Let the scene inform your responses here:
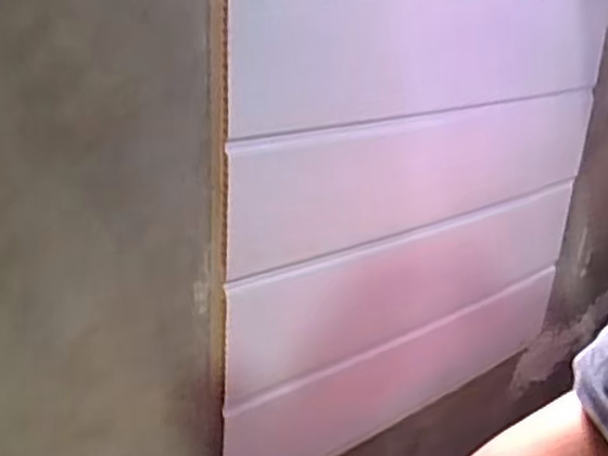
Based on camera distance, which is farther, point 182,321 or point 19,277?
point 182,321

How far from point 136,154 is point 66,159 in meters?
0.042

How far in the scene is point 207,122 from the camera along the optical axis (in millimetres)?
494

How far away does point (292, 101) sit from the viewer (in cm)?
52.5

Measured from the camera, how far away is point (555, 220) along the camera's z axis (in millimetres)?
837

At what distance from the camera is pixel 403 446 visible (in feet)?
2.575

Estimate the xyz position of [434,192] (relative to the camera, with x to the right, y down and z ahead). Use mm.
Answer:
(112, -30, 664)

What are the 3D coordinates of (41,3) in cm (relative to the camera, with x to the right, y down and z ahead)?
(-13.0, -11.1, 41.0)

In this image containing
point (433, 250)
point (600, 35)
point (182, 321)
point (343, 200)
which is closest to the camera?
point (182, 321)

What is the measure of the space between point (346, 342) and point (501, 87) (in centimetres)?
26.5

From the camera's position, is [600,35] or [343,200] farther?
[600,35]

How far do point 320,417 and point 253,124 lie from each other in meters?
0.272

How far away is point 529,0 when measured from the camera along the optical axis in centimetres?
68.3

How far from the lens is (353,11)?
0.530 m

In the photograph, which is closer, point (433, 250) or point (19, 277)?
point (19, 277)

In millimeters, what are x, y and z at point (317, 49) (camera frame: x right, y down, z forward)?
(10, -116, 522)

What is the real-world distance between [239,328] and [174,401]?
0.068 m

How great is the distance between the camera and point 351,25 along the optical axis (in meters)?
0.532

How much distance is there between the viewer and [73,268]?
1.522 feet

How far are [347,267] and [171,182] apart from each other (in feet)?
0.591

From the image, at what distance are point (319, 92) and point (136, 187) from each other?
143 mm

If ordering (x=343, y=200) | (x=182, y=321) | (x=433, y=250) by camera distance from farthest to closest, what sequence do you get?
(x=433, y=250) > (x=343, y=200) > (x=182, y=321)

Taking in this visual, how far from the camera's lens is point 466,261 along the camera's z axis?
28.86 inches
